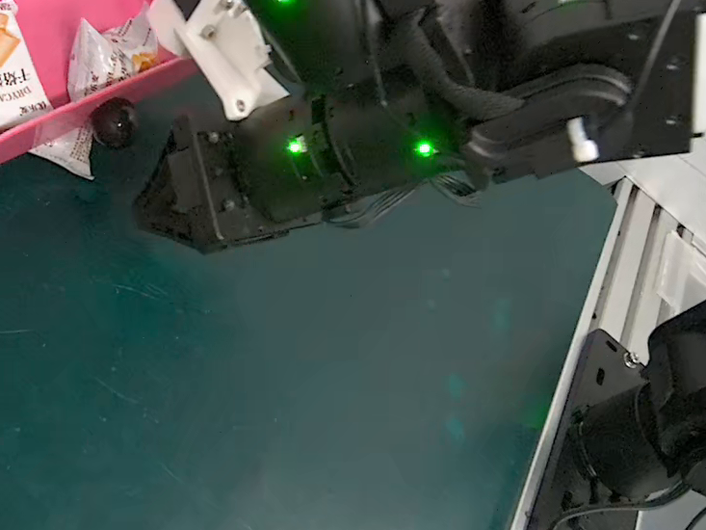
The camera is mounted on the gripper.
- the spot at (421, 494) distance from viewpoint: 41.2 centimetres
- the spot at (193, 240) depth estimate: 34.3 centimetres
- nearest pick (the spot at (168, 245), the spot at (685, 215)): The spot at (168, 245)
- direct distance the spot at (168, 245)–the spot at (193, 240): 6.9 centimetres
